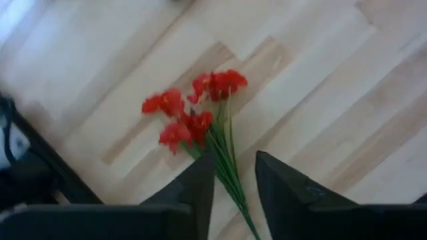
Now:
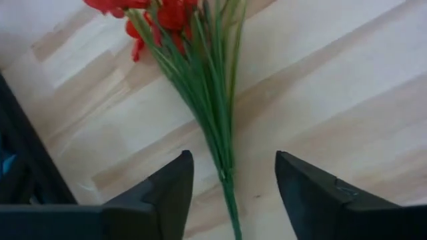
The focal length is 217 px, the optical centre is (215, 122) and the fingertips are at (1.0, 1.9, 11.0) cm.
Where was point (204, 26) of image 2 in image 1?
[212, 133]
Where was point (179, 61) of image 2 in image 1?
[201, 151]
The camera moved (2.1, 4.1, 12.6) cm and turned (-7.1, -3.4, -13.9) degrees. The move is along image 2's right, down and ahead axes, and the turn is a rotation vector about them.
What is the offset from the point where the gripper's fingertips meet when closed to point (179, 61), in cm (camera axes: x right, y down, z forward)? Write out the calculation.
Same point in image 1: (201, 151)
Lens distortion: small
Corrected for the turn = (201, 151) rotated by (7.1, 3.4, 13.9) degrees = (211, 122)
Parallax in y = 122 - 61 = 61 px
Pixels from centre = 122 - 122 = 0 px
Depth = (focal length · move down - pixels from centre · move ahead) / parallax = (217 · 4.1 - 0 · 12.6) / 61 = (889.7 - 0) / 61 = 889.7 / 61 = 14.6 cm
Right of the camera = (x - centre x) · depth / focal length = (179 - 215) · 14.6 / 217 = -2.4 cm
Down from the camera = (y - centre y) · depth / focal length = (61 - 122) · 14.6 / 217 = -4.1 cm
From the fingertips = (right, down, depth) - fingertips = (-2.4, -4.1, 14.6) - (1.0, 1.9, 11.0) = (-3.4, -6.0, 3.6) cm
If I closed now, would that point be between the fingertips? no
